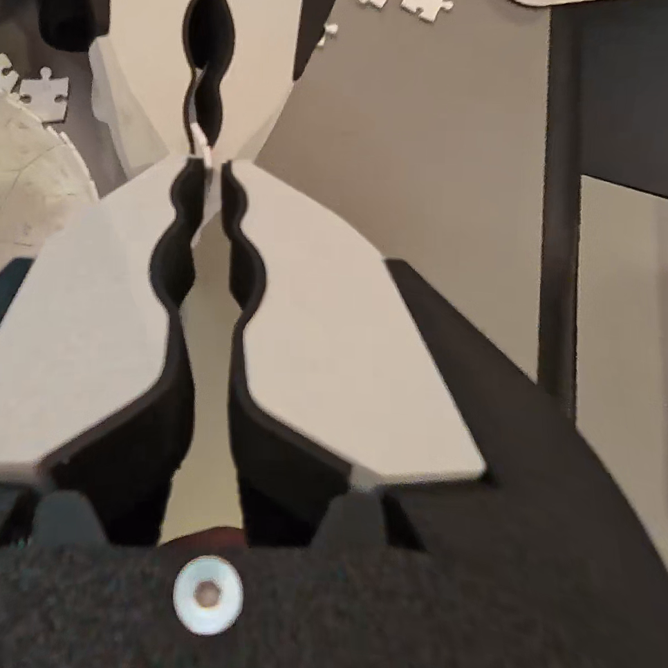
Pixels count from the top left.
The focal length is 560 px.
The camera's distance to the spot at (617,369) is greater than its distance to the spot at (270,403) by 0.289 m.
Of the spot at (9,79) and the spot at (662,483), the one with the larger depth is the spot at (662,483).
The estimated depth of the spot at (420,215) from the camera is 0.337 m.
The spot at (370,221) lies at roughly 0.326 m from the camera.
The camera is separated from the spot at (108,304) by 0.080 m.
